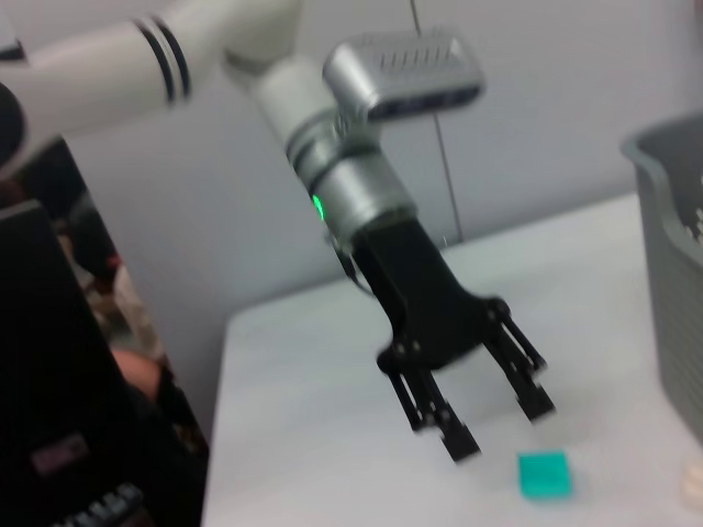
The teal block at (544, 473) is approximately 1.3in in width.
